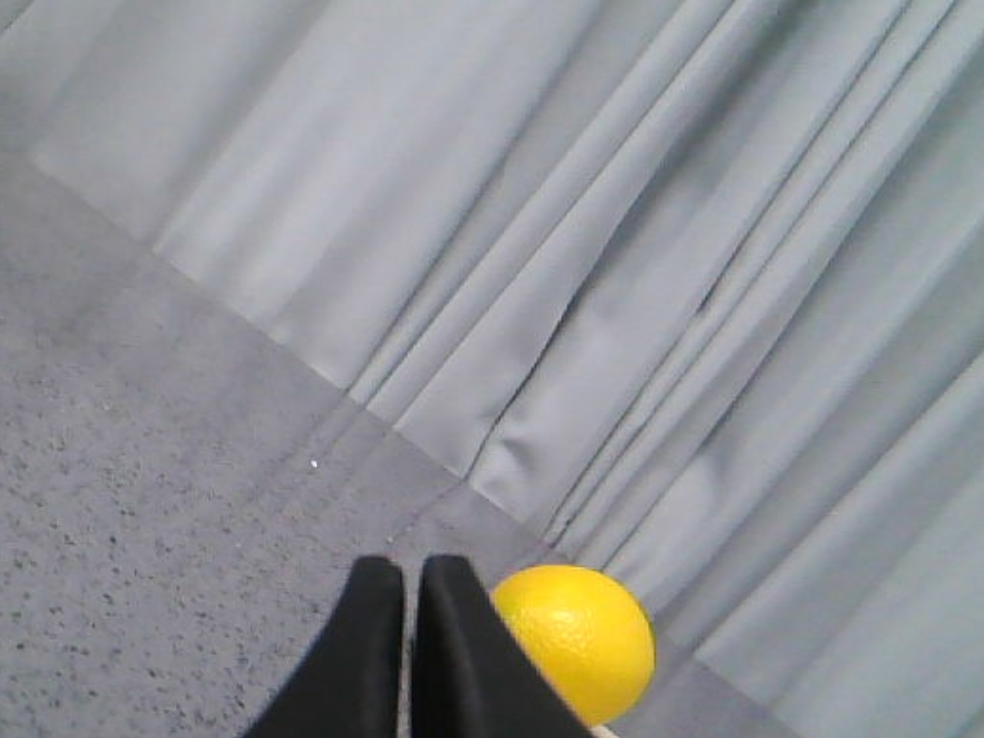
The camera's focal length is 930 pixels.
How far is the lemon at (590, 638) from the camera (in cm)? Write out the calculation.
Real span ~ 6.8 cm
Endpoints: (536, 567), (638, 700)
Span in the image = sqrt((638 - 536)**2 + (700 - 567)**2) = 168 px
Distance = focal length * real span / span in the image = 930 * 6.8 / 168 = 37.6 cm
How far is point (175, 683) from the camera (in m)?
0.29
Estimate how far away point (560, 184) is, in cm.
71.3
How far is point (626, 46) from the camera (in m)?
0.71
